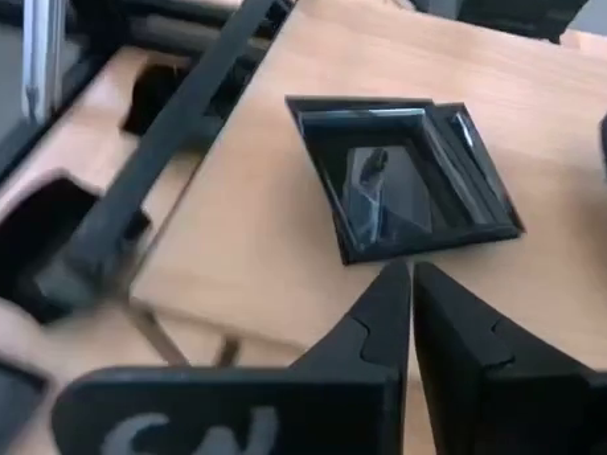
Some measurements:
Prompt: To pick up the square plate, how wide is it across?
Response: Roughly 64 mm.

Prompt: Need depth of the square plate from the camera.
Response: That's 160 mm.

